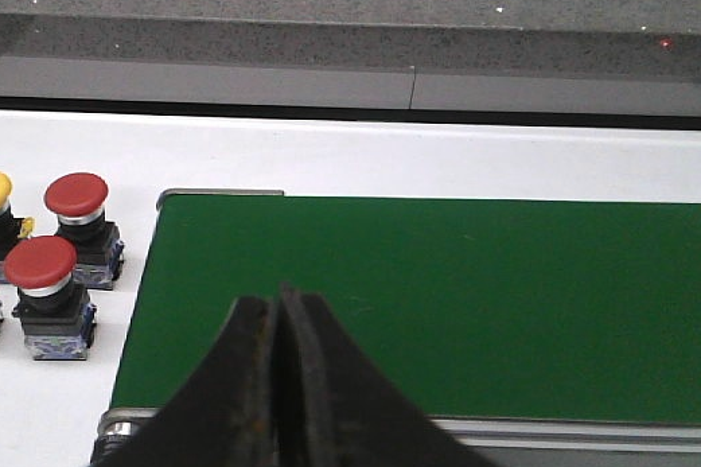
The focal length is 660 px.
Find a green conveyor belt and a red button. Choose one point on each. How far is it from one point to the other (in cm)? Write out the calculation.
Green conveyor belt: pixel (520, 310), depth ≈ 34.2 cm
Red button: pixel (38, 263), depth ≈ 36.0 cm
Difference across the image ≈ 25.6 cm
Depth difference = 36.0 - 34.2 = 1.8 cm
Straight-line distance = √(difference across the image² + depth difference²) = √(25.6² + 1.8²) = 25.7 cm
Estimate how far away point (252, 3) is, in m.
0.563
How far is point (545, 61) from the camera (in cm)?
54.3
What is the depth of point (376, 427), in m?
0.072
